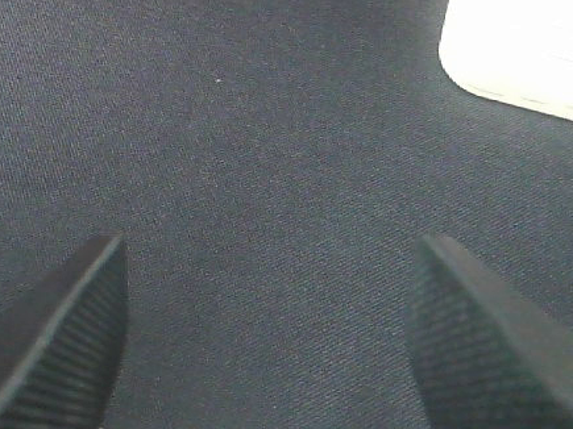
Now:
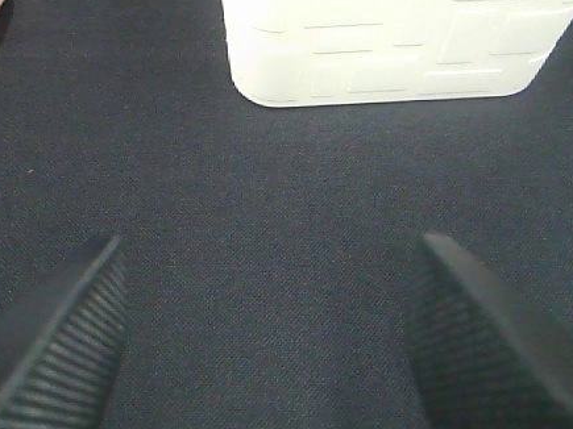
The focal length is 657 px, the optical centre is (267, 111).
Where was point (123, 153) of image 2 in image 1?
[307, 92]
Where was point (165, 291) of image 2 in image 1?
[311, 242]
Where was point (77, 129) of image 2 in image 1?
[270, 54]
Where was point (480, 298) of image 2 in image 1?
on the gripper
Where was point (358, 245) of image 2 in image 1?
[522, 270]
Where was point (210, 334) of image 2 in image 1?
[342, 301]
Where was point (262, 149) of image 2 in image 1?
[448, 134]
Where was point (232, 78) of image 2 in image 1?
[438, 49]
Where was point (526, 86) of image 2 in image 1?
out of view
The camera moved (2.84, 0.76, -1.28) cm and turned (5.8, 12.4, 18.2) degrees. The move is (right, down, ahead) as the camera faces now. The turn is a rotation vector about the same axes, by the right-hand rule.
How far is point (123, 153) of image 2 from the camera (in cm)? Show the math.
Same point in image 1: (307, 92)
Lens distortion: small
With the camera's turn undone = (307, 92) rotated by (-5.8, -12.4, -18.2) degrees = (169, 169)
Parallax in x = 169 − 123 = 46 px
Pixels from centre = 169 − 267 = -98 px
Depth = (focal length × move right − pixels from centre × move ahead) / parallax = (657 × 2.84 − (-98) × (-1.28)) / 46 = (1865.88 − 125.44) / 46 = 1740.44 / 46 = 37.8 cm
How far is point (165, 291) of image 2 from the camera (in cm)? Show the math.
Same point in image 1: (311, 242)
Lens distortion: small
With the camera's turn undone = (311, 242) rotated by (-5.8, -12.4, -18.2) degrees = (220, 314)
Parallax in x = 220 − 165 = 55 px
Pixels from centre = 220 − 267 = -47 px
Depth = (focal length × move right − pixels from centre × move ahead) / parallax = (657 × 2.84 − (-47) × (-1.28)) / 55 = (1865.88 − 60.16) / 55 = 1805.72 / 55 = 32.8 cm
